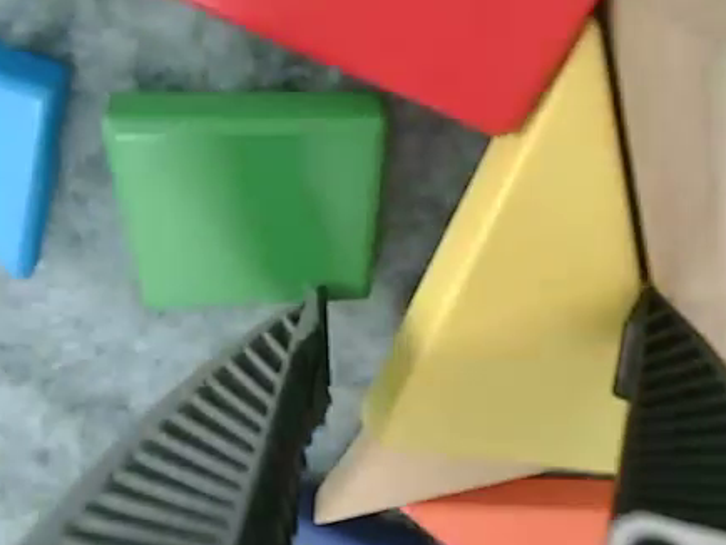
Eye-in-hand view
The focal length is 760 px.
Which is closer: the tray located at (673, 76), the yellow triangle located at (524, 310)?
The tray.
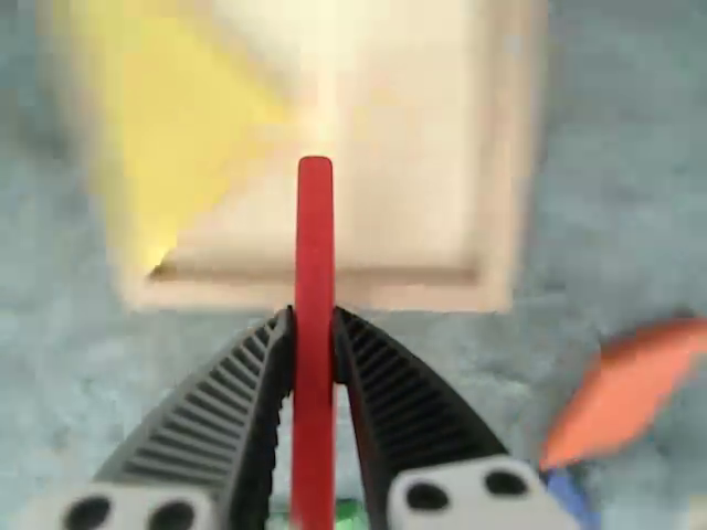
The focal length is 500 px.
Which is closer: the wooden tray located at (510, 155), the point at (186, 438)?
The point at (186, 438).
